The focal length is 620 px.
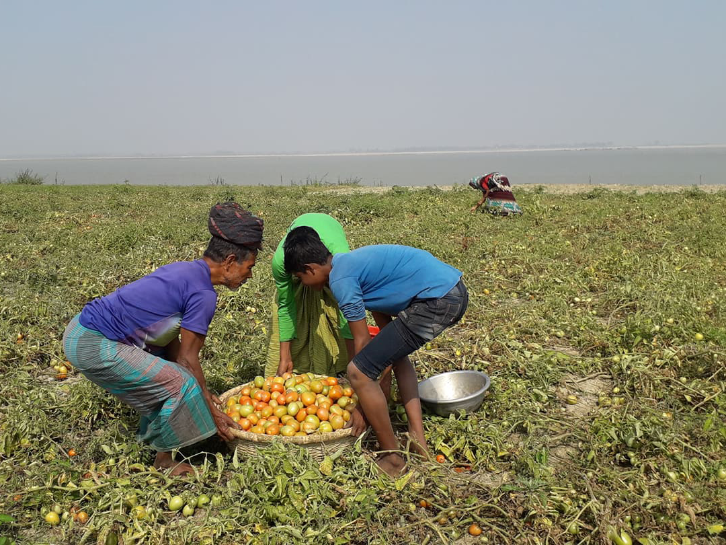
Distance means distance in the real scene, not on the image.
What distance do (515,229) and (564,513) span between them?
9.02m

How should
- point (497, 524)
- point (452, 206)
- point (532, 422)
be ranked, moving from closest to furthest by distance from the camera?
point (497, 524) → point (532, 422) → point (452, 206)

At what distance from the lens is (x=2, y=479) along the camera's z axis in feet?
12.7

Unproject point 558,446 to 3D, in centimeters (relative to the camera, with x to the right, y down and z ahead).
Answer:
(137, 122, 437)

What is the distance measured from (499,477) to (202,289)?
219 centimetres

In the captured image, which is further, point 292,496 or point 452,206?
point 452,206

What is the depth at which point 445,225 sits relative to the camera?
12547mm

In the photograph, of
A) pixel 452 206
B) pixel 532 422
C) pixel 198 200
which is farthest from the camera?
pixel 198 200

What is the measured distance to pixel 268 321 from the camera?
7070 millimetres

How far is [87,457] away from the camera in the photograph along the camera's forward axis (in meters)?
4.18

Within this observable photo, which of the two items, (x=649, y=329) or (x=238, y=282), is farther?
(x=649, y=329)

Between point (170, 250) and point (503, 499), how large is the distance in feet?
28.2

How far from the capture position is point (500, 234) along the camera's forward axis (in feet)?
37.8

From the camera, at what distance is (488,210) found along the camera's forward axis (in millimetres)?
14447

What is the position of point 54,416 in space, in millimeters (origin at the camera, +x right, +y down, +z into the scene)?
(-2433, 1136, 4772)

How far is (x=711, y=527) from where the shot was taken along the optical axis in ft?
10.6

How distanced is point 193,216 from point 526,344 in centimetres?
1099

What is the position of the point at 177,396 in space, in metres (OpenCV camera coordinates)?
(-1.14, 0.77, 3.77)

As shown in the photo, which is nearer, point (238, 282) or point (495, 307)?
point (238, 282)

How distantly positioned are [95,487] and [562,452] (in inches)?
120

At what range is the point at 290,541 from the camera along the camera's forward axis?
3.23m

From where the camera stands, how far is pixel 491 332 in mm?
6358

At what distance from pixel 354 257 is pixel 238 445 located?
1441 mm
